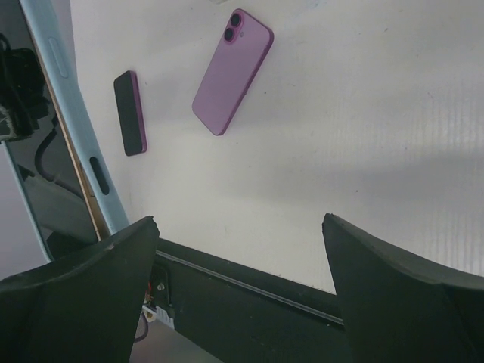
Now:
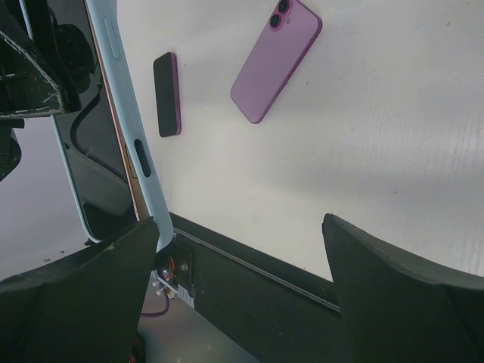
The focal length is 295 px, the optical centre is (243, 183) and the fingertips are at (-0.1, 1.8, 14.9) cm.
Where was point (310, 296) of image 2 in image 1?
[288, 302]
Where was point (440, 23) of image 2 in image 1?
[379, 29]
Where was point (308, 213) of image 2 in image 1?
[277, 221]
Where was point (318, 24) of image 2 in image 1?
[269, 36]
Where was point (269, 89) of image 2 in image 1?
[229, 101]
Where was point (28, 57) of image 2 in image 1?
out of view
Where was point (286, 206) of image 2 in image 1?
[255, 215]
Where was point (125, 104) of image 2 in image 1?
[77, 121]
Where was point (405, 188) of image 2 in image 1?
[366, 186]
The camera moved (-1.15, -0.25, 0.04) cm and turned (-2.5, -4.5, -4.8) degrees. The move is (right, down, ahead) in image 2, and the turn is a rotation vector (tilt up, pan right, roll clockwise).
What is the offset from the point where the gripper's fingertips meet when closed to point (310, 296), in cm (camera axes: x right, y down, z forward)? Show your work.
In image 1: (288, 302)
Lens distortion: small
Corrected for the turn = (288, 302) rotated by (2.5, 4.5, 4.8) degrees = (301, 293)
Shift in x = 301 - 310 = -9 px, too small to triangulate
Depth by eye ~ 36.4 cm
Right of the camera = (x - centre x) * depth / focal length = (310 - 243) * 36.4 / 295 = 8.3 cm
Down from the camera = (y - centre y) * depth / focal length = (296 - 183) * 36.4 / 295 = 13.9 cm
Offset = (right, down, depth) - fingertips = (8.3, 13.9, 36.4) - (-0.1, 1.8, 14.9) = (8.4, 12.1, 21.5) cm
Between the fingers? no
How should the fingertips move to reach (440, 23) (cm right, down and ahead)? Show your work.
In image 1: (379, 29)
Lens distortion: small
Corrected for the turn = (379, 29) rotated by (2.5, 4.5, 4.8) degrees = (426, 19)
Shift in x = 426 - 440 = -14 px
Pixels from centre = 426 - 243 = 183 px
Depth = (focal length * move right - pixels from centre * move ahead) / shift = (295 * (-1.15) - 183 * 0.04) / (-14) = (-339.25 - 7.32) / (-14) = -346.57 / (-14) = 24.8 cm
Right of the camera ~ 16.8 cm
Down from the camera ~ -13.7 cm
Offset = (right, down, depth) - fingertips = (16.8, -13.7, 24.8) - (-0.1, 1.8, 14.9) = (16.9, -15.5, 9.9) cm
Between the fingers? no
